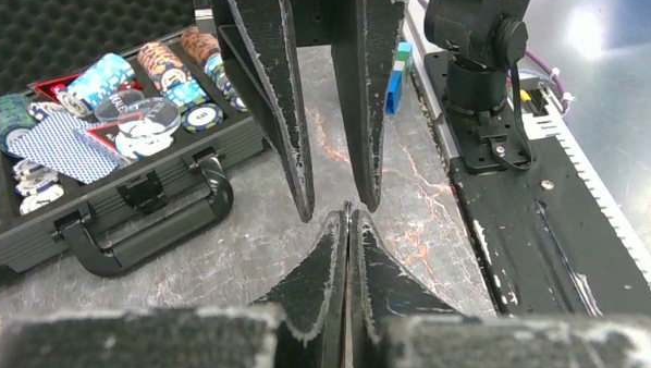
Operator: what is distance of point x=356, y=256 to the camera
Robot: 10.7 cm
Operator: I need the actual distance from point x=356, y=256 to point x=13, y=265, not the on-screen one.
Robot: 40.6 cm
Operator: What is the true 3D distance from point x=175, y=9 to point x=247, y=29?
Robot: 51.2 cm
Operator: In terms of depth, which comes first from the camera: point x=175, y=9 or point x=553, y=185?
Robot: Point x=553, y=185
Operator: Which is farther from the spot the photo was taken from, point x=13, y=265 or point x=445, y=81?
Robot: Point x=445, y=81
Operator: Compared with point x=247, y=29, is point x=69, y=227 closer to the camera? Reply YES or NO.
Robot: NO
